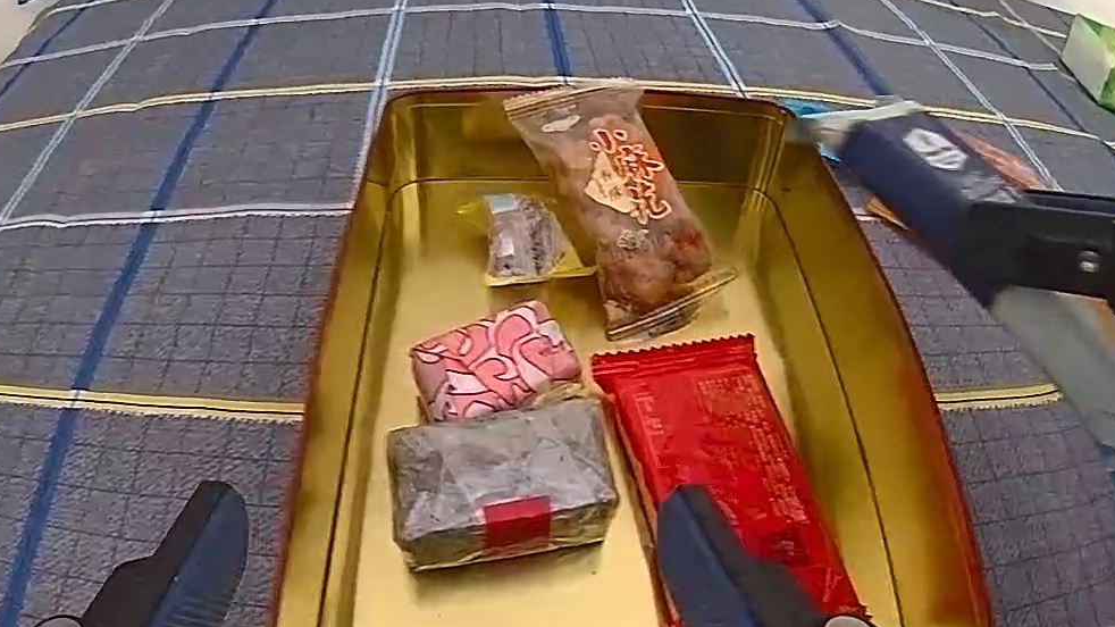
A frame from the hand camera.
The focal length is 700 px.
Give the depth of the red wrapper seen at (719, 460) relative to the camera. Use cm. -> 19.8 cm
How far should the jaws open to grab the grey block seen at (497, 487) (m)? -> 0.041 m
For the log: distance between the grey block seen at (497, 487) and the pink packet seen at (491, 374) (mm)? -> 39 mm
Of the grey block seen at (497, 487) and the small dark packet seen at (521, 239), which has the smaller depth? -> the grey block
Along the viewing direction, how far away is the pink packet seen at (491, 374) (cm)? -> 20.9 cm
